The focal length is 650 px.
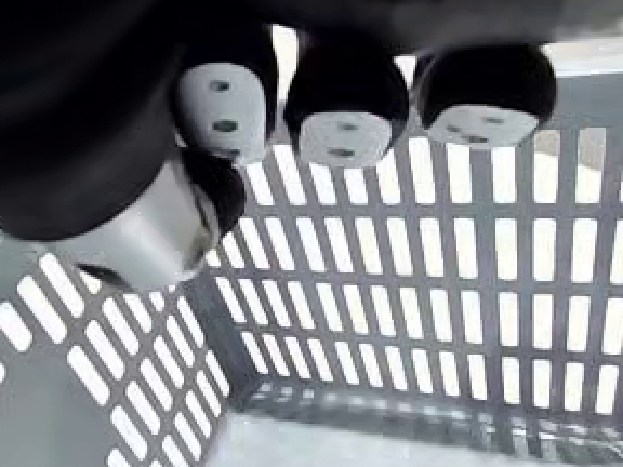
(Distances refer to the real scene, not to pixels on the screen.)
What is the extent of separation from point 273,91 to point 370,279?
25.6 cm

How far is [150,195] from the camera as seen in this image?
0.285ft

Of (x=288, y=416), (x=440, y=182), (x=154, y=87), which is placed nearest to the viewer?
(x=154, y=87)

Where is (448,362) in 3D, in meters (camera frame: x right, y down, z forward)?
(0.069, 0.065, 0.354)

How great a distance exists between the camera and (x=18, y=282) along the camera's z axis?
0.811 ft

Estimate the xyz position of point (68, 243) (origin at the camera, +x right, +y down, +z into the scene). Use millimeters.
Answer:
(-34, 1, 87)

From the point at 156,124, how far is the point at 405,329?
288 millimetres

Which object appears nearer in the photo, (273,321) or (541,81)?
(541,81)

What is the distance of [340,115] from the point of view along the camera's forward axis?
0.092m

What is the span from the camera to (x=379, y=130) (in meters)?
0.095

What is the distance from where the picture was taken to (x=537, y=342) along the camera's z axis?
0.323 metres

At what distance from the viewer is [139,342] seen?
317 mm

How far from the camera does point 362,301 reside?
350mm

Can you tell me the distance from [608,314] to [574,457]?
0.086m

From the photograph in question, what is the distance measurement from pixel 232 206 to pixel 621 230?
0.199 m

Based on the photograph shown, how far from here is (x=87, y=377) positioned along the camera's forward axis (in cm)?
28.2

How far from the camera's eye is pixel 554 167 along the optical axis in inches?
10.34

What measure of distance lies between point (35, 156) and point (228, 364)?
0.337m

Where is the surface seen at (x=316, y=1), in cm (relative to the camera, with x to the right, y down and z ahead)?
(0.1, -2.9, 8.0)

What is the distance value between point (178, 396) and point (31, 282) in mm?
123

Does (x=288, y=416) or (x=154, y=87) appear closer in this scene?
(x=154, y=87)

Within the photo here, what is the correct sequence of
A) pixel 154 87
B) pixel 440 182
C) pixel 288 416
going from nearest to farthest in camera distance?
pixel 154 87, pixel 440 182, pixel 288 416
